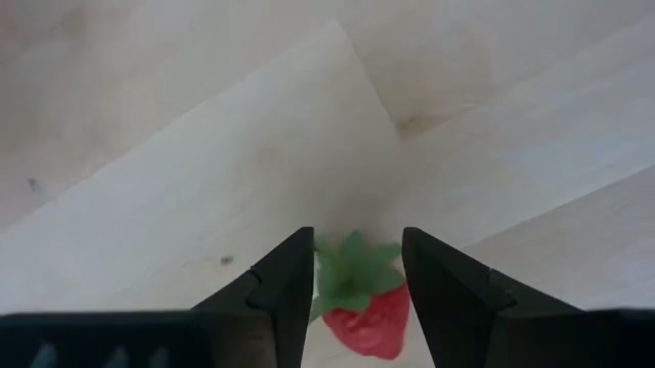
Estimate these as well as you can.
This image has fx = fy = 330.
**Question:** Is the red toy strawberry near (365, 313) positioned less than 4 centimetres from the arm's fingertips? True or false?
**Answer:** true

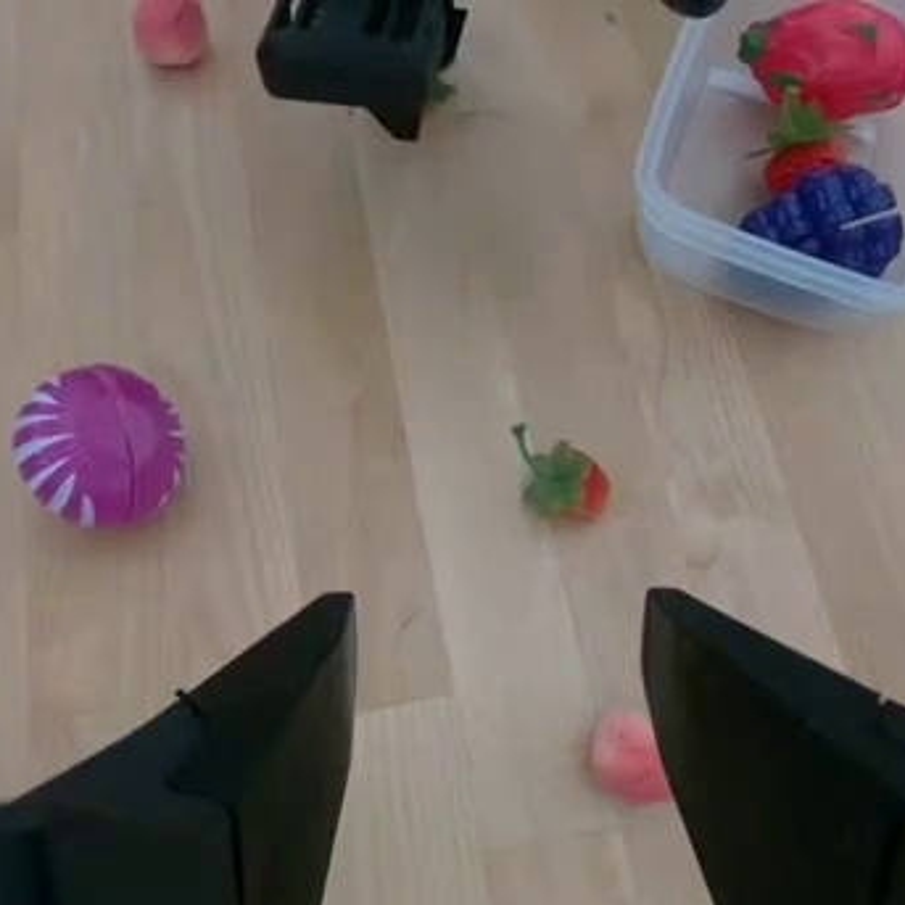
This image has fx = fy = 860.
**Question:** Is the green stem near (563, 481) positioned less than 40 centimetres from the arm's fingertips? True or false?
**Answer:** true

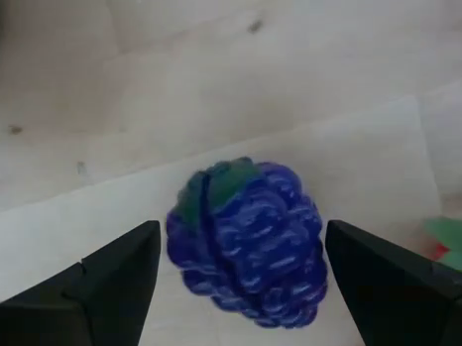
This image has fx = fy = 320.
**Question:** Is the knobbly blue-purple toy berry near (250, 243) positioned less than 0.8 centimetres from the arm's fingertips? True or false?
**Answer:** false

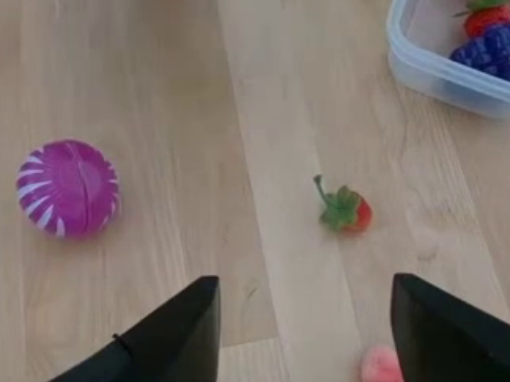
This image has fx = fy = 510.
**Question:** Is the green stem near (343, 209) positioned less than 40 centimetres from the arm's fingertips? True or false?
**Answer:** true

